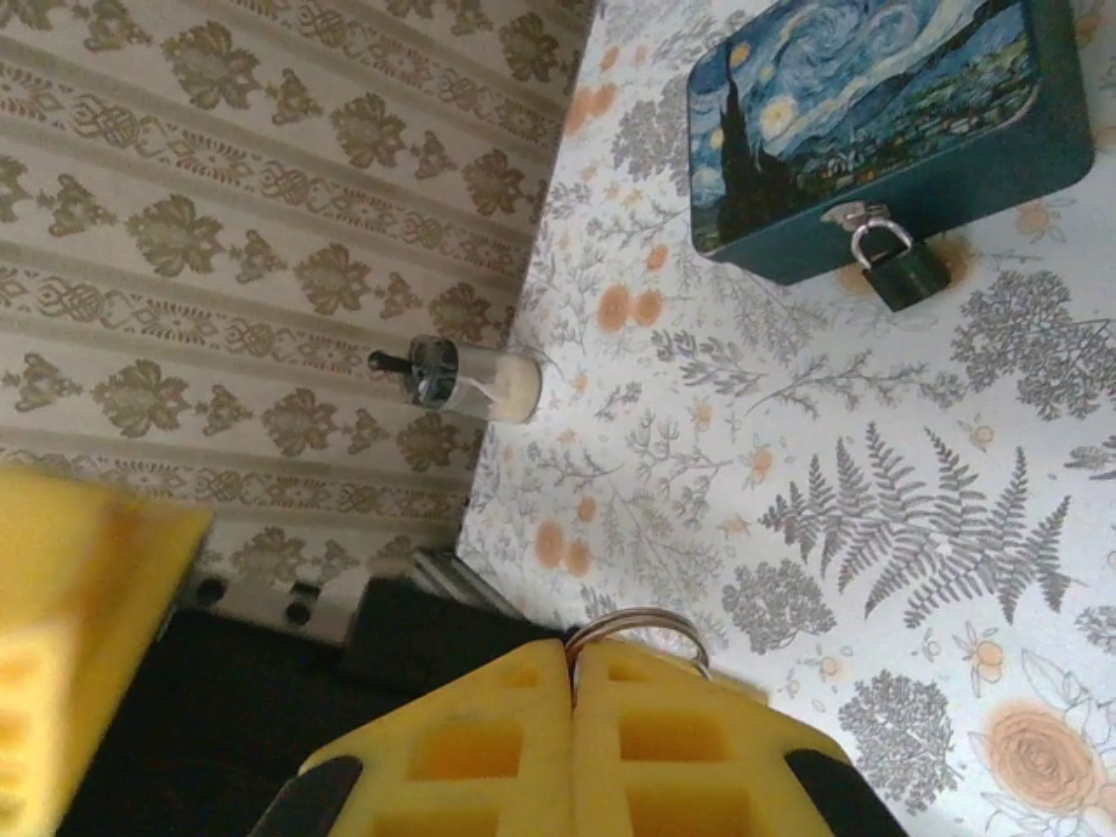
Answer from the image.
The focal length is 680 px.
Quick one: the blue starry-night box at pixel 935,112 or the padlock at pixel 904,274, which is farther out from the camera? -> padlock
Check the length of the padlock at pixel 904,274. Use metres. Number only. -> 0.050
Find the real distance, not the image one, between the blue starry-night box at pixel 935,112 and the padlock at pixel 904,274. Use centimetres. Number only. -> 8.1
